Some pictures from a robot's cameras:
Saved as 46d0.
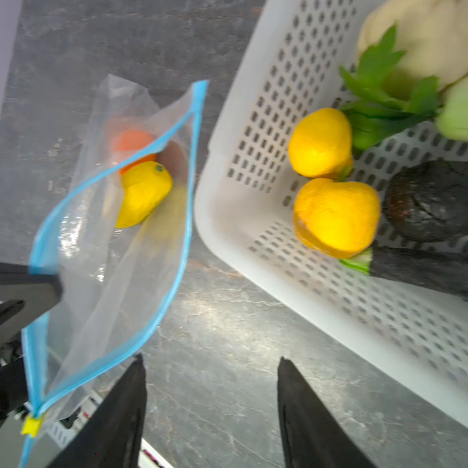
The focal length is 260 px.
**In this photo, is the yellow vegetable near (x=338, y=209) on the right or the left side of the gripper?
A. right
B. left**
A

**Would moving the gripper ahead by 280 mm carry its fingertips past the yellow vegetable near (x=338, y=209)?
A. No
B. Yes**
B

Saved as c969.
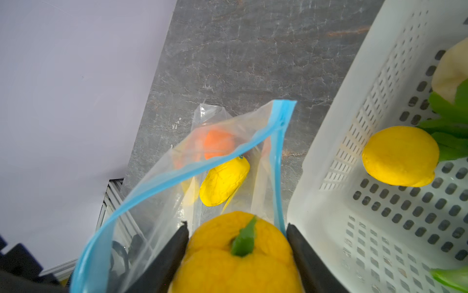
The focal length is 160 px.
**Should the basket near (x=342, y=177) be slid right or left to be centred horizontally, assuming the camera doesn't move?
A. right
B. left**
B

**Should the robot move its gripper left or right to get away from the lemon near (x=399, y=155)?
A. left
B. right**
A

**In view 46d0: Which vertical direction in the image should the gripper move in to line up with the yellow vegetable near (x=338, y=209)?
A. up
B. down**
A

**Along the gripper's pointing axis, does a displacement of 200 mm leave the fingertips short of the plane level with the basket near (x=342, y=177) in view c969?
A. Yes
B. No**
B

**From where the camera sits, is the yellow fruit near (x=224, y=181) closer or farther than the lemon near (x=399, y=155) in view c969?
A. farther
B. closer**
A

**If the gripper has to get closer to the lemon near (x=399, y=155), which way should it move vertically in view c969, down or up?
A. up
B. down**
A

